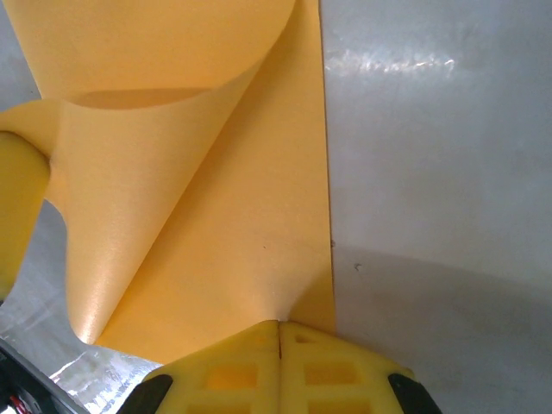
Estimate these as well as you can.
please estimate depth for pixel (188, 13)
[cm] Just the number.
6.7
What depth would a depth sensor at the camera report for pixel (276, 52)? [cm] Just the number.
6.1
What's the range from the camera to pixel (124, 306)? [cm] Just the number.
13.0
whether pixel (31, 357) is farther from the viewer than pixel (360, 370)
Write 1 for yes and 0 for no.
1
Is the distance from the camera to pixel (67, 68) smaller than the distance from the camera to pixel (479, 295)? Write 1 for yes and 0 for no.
0
